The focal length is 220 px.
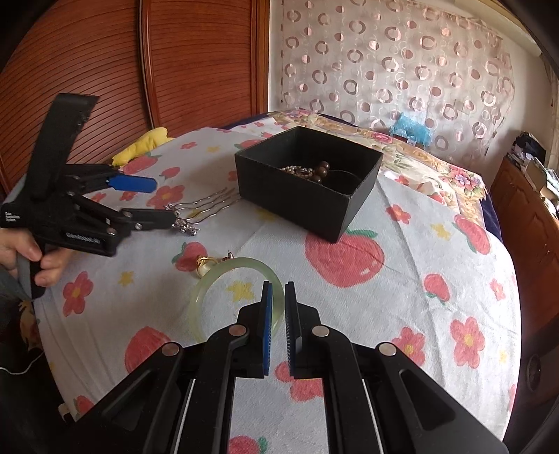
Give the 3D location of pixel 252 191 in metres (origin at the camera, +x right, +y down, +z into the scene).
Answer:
(-0.028, -0.047, 0.225)

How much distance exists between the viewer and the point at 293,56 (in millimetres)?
1548

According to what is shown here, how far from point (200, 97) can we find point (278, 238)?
0.99m

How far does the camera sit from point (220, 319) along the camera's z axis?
14.8 centimetres

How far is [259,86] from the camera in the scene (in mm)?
1133

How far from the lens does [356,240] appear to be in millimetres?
204

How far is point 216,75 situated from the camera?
2.728 feet

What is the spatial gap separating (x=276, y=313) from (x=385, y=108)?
2046 mm

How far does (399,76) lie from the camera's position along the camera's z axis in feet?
4.01

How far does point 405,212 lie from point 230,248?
213 mm

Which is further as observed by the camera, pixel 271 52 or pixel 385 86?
pixel 271 52

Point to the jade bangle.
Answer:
(224,276)

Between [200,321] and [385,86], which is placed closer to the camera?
[200,321]

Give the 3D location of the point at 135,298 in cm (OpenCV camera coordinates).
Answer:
(-12.5, 5.5, 15.2)

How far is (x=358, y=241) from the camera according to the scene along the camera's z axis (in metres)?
0.20

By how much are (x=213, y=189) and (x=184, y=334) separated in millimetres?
180

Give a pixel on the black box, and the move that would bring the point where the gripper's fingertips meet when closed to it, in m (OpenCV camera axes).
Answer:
(297, 196), offset (0.016, -0.072, 0.061)

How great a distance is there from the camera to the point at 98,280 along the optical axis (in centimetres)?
15.9

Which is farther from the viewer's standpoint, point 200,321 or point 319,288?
point 319,288
